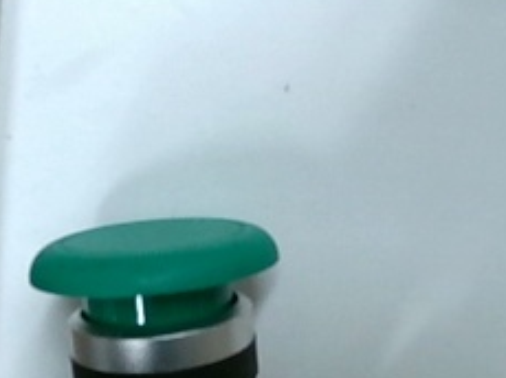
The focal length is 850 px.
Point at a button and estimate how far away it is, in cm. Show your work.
Location: (155, 264)
Edge pixels: (34, 284), (262, 271)
Size in the image = √((262 - 34)² + (284 - 271)²) = 228 px
Real size ≈ 3.9 cm
Distance from the camera = focal length × real size / size in the image = 850 × 3.9 / 228 = 14.5 cm
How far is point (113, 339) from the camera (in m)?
0.132
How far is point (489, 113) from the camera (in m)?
0.216
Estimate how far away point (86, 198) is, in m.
0.216
